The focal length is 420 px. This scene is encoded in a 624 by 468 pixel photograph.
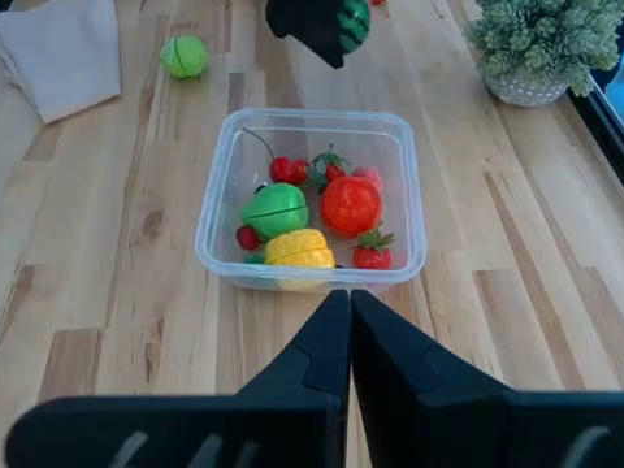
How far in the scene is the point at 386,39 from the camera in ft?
1.847

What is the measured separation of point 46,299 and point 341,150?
0.962ft

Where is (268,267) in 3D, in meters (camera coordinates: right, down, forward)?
(-0.032, 0.024, 0.308)

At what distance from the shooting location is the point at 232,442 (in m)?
0.036

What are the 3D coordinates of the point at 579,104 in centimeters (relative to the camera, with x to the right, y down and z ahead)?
(31.2, -15.1, 49.1)

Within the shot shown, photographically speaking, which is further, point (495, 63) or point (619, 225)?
point (495, 63)

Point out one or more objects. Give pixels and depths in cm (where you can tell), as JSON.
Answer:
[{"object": "red tomato", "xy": [351, 206], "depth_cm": 36.2}, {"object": "tupperware", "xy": [313, 195]}]

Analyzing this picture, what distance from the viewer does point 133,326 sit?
0.342 metres

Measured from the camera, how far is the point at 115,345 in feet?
1.091

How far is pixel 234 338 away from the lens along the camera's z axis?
33.7 cm

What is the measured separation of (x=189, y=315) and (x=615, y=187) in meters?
0.433

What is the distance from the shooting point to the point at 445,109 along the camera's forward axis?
1.602 feet

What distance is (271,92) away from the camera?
1.642ft

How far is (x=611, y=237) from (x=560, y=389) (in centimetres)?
16.5

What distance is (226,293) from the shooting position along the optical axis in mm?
358

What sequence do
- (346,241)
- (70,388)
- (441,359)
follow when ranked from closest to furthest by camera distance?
(441,359) < (70,388) < (346,241)

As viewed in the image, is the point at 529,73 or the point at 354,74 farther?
the point at 354,74

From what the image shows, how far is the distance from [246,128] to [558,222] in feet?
1.011
